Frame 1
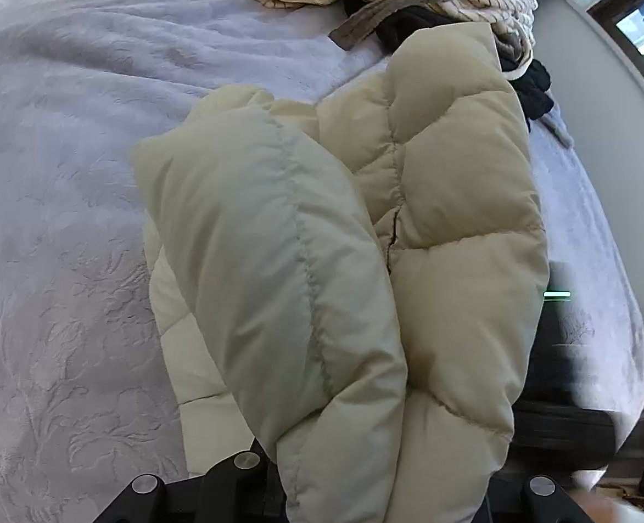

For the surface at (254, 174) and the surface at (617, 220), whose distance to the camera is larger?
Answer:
the surface at (617, 220)
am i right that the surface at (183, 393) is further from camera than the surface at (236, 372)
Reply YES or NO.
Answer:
YES
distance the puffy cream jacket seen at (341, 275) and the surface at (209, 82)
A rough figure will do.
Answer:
14 inches
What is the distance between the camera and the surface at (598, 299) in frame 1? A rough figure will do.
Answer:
18 inches
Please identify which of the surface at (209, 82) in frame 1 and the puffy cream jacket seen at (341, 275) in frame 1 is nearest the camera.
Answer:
the puffy cream jacket seen at (341, 275) in frame 1
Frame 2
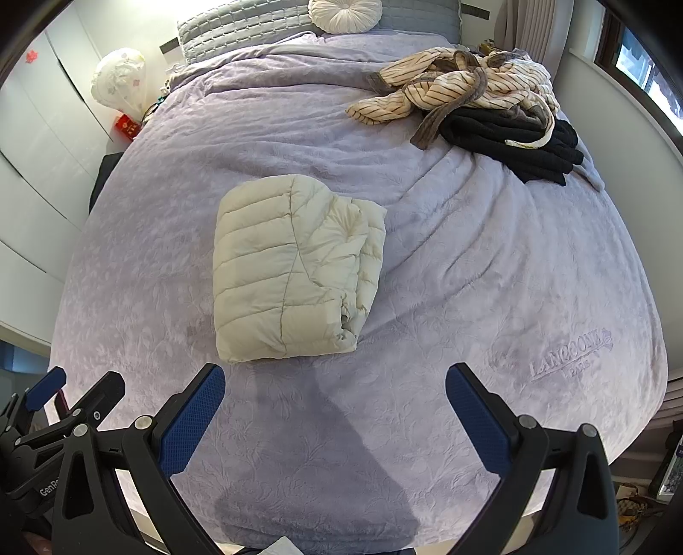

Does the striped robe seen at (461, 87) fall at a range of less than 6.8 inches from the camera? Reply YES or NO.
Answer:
NO
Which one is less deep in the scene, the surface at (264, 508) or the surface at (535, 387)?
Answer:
the surface at (264, 508)
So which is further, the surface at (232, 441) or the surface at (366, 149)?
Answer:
the surface at (366, 149)
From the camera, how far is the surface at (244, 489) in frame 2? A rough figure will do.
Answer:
11 inches
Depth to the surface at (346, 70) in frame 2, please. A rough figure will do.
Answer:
25 inches
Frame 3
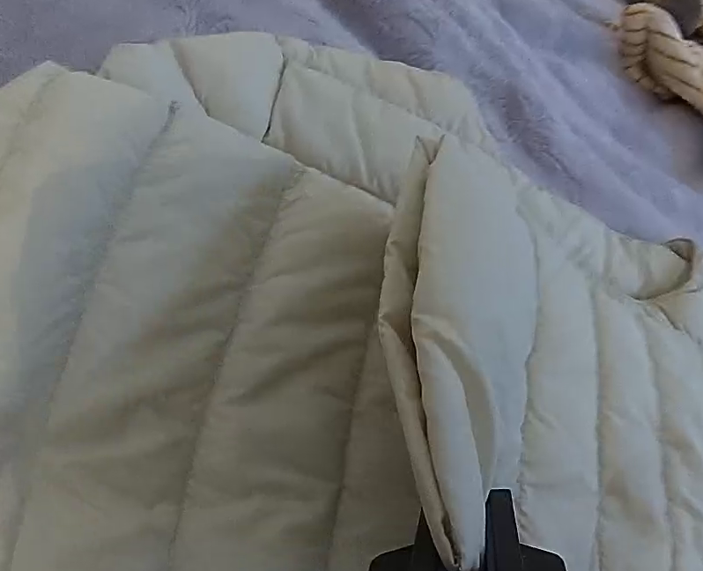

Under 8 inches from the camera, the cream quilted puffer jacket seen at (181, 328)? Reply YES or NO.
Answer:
YES
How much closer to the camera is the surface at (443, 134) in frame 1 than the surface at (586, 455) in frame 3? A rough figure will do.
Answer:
3 inches
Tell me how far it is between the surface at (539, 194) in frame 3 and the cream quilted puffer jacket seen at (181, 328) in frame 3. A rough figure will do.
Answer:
7 inches
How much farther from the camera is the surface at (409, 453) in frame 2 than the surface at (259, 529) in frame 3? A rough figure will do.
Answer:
6 inches
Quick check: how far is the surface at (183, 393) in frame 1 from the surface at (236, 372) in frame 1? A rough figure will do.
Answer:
4 inches
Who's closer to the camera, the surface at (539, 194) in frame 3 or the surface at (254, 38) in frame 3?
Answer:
the surface at (254, 38) in frame 3
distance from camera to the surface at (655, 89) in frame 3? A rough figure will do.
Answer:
17 inches
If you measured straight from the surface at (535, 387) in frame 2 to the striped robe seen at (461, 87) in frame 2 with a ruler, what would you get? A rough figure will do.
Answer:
24 inches
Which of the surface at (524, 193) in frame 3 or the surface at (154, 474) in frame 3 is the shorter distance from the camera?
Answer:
the surface at (154, 474) in frame 3
